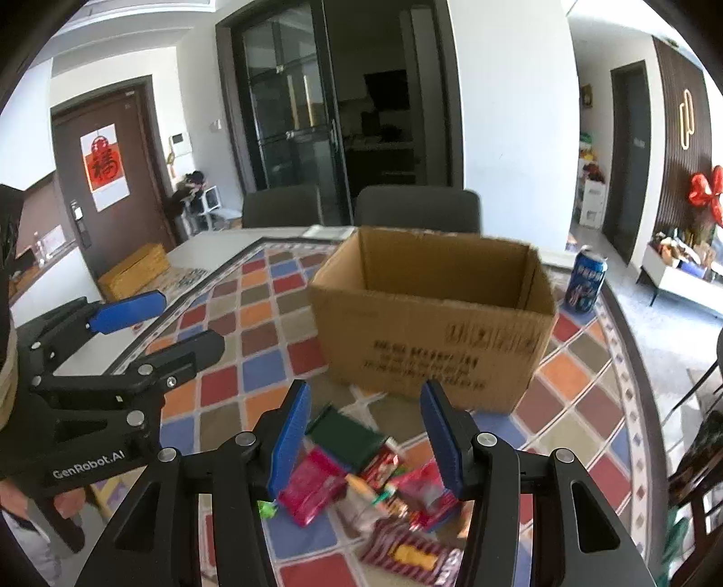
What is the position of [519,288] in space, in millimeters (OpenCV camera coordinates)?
(201, -30, 324)

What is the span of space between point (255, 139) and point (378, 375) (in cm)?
201.4

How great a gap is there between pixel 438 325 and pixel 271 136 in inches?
77.62

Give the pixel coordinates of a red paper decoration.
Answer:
(105, 165)

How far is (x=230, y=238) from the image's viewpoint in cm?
90.6

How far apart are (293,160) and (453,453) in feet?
6.495

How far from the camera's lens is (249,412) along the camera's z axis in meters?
0.324

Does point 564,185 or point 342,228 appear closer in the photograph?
point 342,228

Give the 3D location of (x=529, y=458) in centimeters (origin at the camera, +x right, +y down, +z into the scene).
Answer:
(5.3, 4.7, 6.9)

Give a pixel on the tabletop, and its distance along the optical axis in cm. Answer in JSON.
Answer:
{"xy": [271, 316], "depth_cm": 48.8}

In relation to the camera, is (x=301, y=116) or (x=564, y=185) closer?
(x=564, y=185)

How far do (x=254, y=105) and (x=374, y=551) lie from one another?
7.330 feet

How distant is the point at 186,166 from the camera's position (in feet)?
5.748

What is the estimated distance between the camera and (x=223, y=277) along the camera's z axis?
651 millimetres

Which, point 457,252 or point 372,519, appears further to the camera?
point 457,252

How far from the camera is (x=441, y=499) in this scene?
0.649 feet

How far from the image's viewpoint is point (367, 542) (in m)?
0.191

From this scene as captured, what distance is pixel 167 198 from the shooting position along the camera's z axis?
1.729 metres

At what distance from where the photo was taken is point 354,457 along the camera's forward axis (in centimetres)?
26.2
